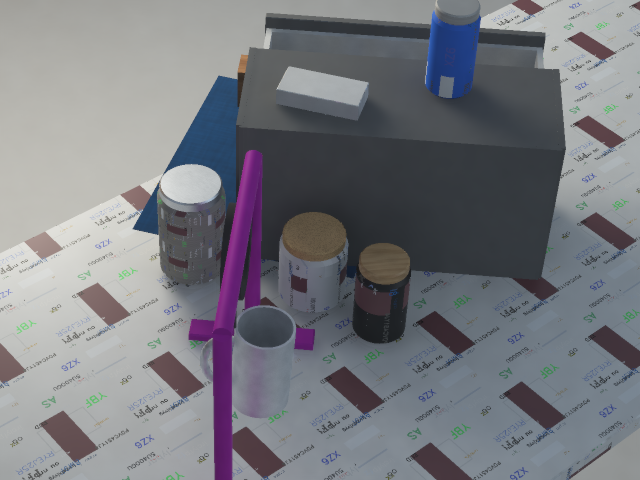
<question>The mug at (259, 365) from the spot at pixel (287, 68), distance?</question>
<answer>Roughly 1.5 feet.</answer>
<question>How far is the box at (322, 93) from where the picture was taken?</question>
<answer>Roughly 6.3 feet.</answer>
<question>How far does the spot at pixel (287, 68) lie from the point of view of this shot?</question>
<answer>Roughly 6.4 feet.</answer>
